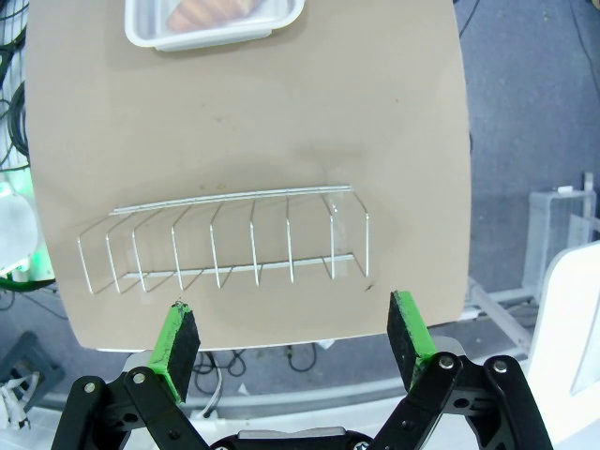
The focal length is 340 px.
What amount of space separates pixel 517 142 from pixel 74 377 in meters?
2.56

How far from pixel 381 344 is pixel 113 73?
147.7cm

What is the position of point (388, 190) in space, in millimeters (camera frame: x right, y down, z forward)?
(107, -49, 402)

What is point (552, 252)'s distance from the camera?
1.37 metres

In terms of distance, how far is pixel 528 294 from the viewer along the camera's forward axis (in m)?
1.46

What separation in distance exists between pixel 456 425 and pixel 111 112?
5.378ft

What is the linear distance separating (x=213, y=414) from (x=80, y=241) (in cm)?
136.9

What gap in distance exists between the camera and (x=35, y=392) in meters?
1.27

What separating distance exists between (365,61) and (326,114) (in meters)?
0.08

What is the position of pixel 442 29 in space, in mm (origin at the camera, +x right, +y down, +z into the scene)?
(178, -253, 350)

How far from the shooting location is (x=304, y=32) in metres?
0.35

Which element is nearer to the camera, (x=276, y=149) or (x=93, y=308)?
(x=276, y=149)

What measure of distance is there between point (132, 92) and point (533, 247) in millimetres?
1665

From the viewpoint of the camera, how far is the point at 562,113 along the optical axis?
123.1cm

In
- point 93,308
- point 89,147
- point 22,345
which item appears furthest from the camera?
point 22,345

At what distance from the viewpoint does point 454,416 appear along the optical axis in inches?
50.97

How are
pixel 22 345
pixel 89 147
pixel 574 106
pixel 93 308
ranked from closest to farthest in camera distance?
1. pixel 89 147
2. pixel 93 308
3. pixel 574 106
4. pixel 22 345

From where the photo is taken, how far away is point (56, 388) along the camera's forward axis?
153.6 cm

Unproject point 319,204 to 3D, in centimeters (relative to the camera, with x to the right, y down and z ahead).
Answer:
(2.3, -3.1, 40.2)

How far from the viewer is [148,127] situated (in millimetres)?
369

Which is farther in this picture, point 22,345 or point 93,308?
point 22,345

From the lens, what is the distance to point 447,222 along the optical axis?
0.42 meters

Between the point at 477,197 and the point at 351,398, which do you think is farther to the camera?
the point at 351,398
